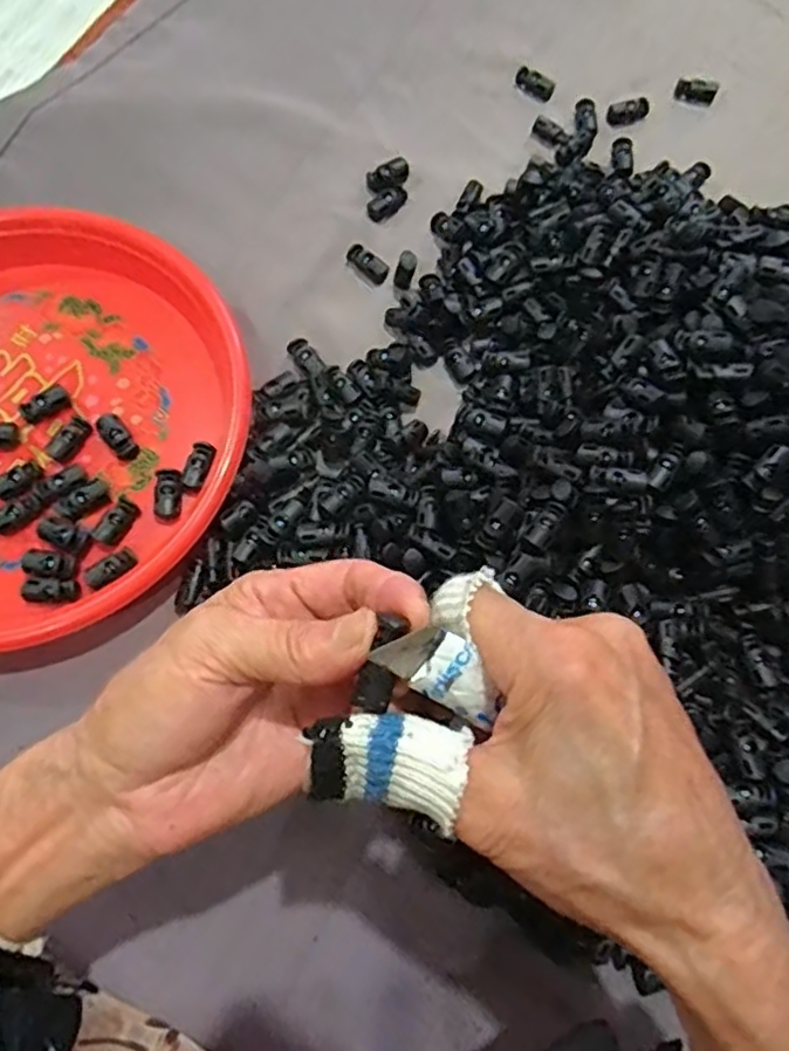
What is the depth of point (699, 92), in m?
0.48
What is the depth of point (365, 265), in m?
0.43
